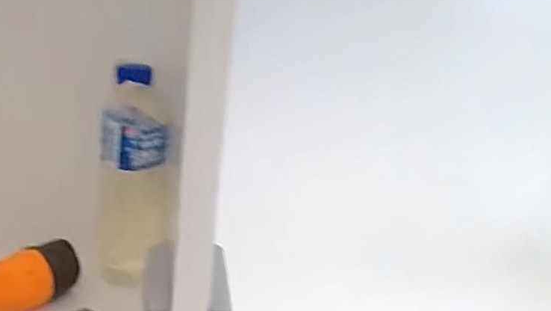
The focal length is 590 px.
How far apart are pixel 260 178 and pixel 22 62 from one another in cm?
25.8

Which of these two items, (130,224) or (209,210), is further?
(130,224)

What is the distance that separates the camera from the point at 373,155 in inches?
25.21

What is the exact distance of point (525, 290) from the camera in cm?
67.3

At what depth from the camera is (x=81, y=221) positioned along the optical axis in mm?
593

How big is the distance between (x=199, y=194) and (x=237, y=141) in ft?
0.940

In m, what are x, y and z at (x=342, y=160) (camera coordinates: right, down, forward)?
(0.072, 0.005, 0.636)

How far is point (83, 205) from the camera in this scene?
579 mm

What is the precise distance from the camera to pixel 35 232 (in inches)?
23.67

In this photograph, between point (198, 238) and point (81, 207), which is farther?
point (81, 207)

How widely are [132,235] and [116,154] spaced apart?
11.0cm

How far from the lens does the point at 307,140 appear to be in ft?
2.008

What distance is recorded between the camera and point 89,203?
0.578m

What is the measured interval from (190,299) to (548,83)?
0.465 metres

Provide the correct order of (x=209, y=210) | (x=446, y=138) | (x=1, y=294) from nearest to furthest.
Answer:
1. (x=209, y=210)
2. (x=1, y=294)
3. (x=446, y=138)

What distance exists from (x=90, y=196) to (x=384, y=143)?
12.08 inches

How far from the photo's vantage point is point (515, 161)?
657mm

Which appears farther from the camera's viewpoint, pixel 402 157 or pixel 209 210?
pixel 402 157

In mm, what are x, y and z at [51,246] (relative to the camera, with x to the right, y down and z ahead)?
(-199, 81, 528)

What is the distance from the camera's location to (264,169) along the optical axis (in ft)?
2.037

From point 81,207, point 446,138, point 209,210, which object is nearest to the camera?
point 209,210

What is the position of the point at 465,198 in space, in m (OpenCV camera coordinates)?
(0.214, 0.048, 0.668)

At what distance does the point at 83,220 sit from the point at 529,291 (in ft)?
1.623
